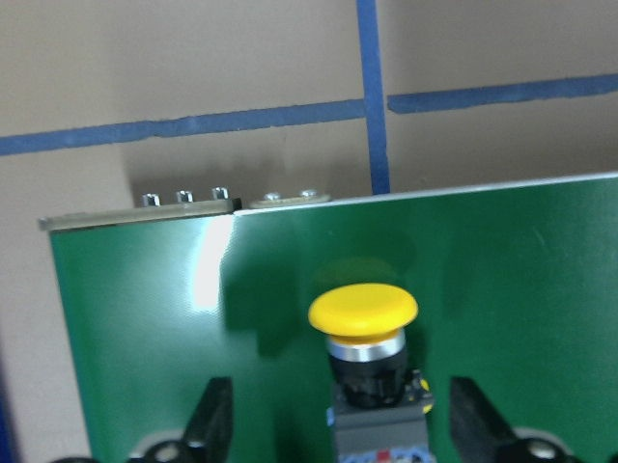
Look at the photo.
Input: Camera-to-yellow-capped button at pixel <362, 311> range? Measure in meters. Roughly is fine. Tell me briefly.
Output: 0.17 metres or so.
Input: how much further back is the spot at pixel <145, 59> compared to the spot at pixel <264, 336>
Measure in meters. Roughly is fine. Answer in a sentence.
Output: My estimate is 0.05 metres.
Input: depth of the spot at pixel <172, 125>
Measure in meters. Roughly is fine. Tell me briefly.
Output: 0.24 metres, roughly.
